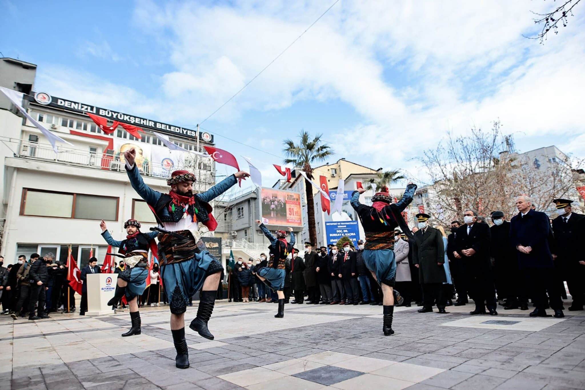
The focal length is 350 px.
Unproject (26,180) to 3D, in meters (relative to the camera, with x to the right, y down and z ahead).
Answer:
(-15.75, -0.88, 20.47)

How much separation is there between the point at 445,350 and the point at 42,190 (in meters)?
24.1

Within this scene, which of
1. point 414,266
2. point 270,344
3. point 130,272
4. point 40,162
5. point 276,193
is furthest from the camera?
point 276,193

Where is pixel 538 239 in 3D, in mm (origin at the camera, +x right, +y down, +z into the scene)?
(4234, 759, 5965)

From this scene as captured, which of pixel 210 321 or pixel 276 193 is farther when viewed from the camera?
pixel 276 193

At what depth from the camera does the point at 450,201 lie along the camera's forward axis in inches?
791

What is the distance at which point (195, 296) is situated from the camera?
19828 millimetres

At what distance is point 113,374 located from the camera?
10.6ft

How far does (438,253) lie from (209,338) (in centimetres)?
553

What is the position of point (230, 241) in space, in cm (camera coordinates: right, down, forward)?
(-647, 480, 3588)

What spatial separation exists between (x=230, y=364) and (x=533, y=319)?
4.88 metres

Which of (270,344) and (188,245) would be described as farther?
(270,344)

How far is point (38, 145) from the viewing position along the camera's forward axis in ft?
70.8

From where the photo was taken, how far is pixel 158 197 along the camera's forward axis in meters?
3.87

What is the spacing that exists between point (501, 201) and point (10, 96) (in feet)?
69.4

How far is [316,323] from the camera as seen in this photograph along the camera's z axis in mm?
6352

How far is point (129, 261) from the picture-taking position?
21.7ft

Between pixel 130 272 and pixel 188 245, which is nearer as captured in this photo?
pixel 188 245

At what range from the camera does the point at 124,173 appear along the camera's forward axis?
2373cm

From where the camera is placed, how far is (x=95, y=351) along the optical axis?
4504 millimetres

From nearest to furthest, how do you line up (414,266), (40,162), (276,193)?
1. (414,266)
2. (40,162)
3. (276,193)

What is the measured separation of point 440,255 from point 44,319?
1149 cm

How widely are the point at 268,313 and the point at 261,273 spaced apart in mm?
1438
